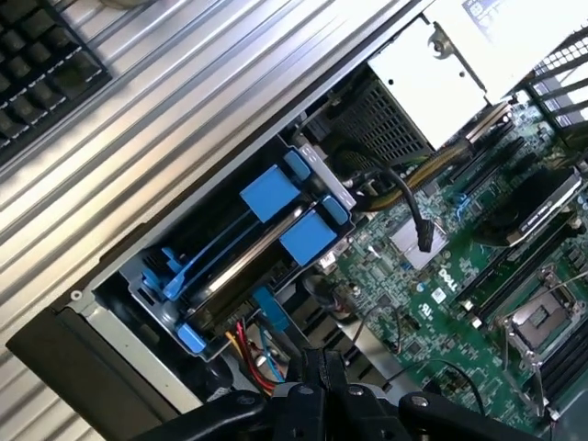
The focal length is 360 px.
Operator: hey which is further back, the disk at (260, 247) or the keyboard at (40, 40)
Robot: keyboard
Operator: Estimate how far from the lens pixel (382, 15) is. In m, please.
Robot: 0.374
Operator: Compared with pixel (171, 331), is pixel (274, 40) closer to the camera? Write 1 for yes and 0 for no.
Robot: 0
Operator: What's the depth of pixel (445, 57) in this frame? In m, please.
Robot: 0.202
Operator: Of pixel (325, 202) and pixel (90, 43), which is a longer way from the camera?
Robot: pixel (90, 43)
